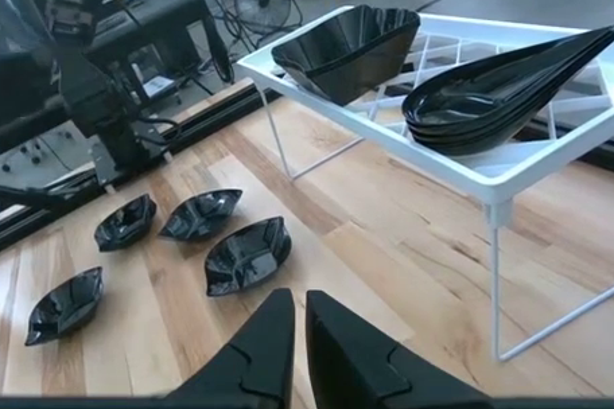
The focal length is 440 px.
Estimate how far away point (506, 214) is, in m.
0.200
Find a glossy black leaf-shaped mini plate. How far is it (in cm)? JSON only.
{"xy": [63, 311], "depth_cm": 46.6}
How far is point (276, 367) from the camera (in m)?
0.066
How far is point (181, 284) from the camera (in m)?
0.459
